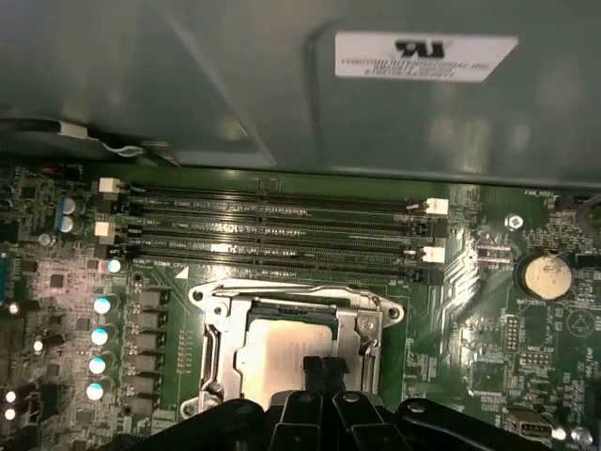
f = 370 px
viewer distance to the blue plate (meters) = not in view
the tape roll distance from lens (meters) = no tape roll visible
the coin battery grasp width (meters) = 0.02
